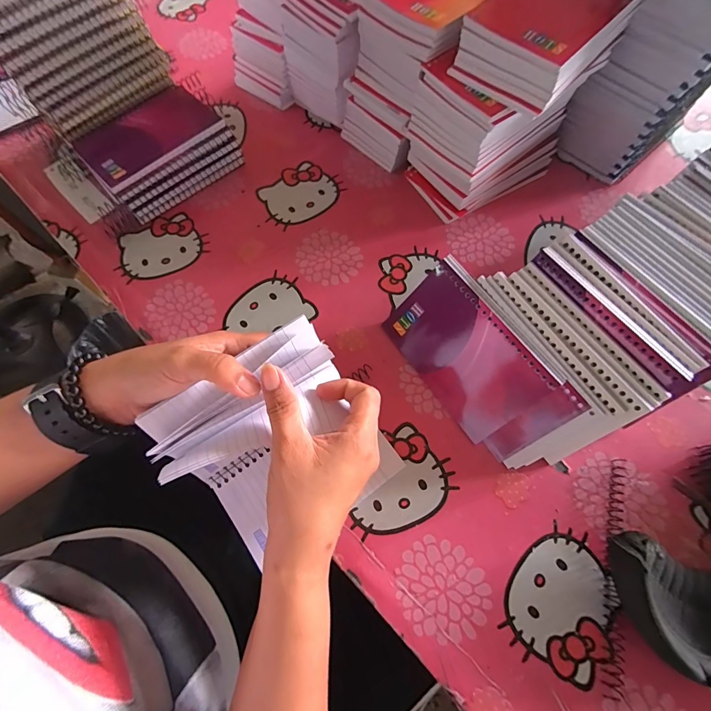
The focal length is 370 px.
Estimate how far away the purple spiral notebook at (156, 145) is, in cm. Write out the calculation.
Endpoints: (90, 171), (201, 102)
True size ≈ 13.3 cm
Size in the image = √((201 - 90)² + (171 - 102)²) = 131 px
Depth = focal length × true size / size in the image = 370 × 13.3 / 131 = 37.6 cm
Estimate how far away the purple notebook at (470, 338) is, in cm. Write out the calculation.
Endpoints: (414, 290), (518, 416)
True size ≈ 13.2 cm
Size in the image = √((518 - 414)² + (416 - 290)²) = 163 px
Depth = focal length × true size / size in the image = 370 × 13.2 / 163 = 30.0 cm
